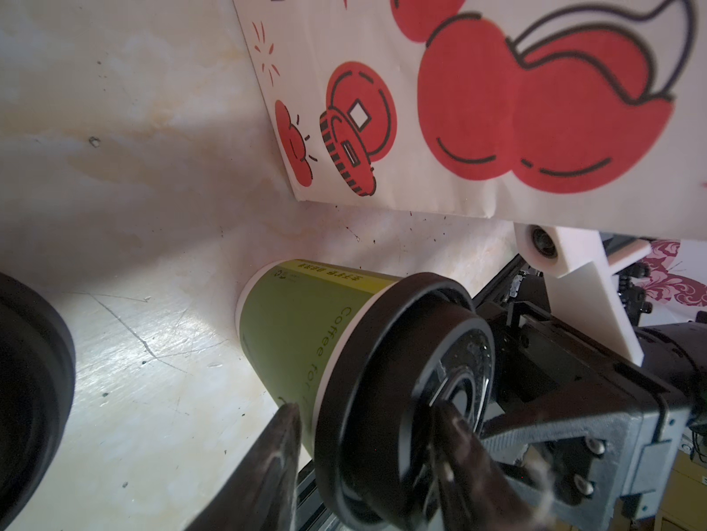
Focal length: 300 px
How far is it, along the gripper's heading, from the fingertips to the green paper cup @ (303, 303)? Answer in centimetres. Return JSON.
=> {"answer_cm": 4.4}
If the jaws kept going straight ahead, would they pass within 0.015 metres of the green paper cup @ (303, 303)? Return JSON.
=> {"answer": false}
